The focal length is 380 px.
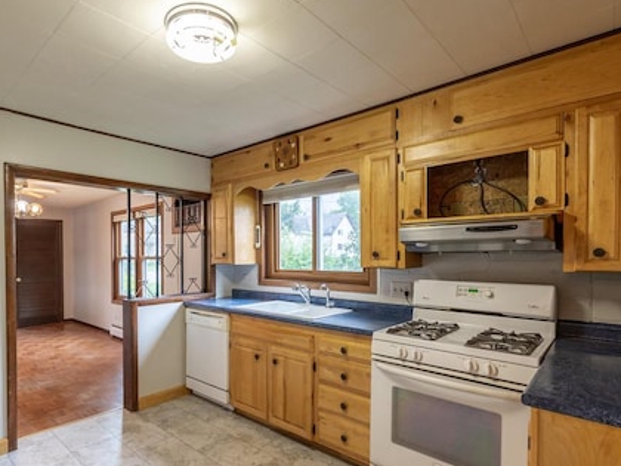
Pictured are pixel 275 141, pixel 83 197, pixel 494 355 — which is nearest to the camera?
pixel 494 355

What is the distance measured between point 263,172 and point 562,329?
238cm

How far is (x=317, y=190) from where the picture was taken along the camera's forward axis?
3.32 metres

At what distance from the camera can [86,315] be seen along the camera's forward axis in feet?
22.0

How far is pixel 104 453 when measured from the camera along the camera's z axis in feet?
7.78

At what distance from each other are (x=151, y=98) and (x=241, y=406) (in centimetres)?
236

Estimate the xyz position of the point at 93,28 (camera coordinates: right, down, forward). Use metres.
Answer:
(-0.98, -0.91, 1.71)

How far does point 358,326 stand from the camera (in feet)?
7.74

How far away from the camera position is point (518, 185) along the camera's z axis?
2380 millimetres

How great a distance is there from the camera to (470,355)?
5.90 feet

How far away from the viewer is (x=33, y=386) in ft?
11.6

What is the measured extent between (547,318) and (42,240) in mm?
7903

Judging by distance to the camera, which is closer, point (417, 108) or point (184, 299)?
point (417, 108)

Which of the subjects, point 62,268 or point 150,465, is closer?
point 150,465

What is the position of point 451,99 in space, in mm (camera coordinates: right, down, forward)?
(806, -762, 2376)

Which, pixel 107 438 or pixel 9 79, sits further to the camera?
pixel 107 438

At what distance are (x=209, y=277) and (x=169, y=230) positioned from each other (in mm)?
1086

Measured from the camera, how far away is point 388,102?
8.68 feet

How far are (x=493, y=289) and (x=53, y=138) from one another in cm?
315

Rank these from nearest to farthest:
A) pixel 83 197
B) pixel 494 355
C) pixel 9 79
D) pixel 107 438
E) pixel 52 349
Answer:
pixel 494 355
pixel 9 79
pixel 107 438
pixel 52 349
pixel 83 197

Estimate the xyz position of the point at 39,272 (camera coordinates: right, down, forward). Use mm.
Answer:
(-5113, 759, 6736)

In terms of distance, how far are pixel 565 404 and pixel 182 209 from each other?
3632 mm

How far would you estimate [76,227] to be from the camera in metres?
7.09
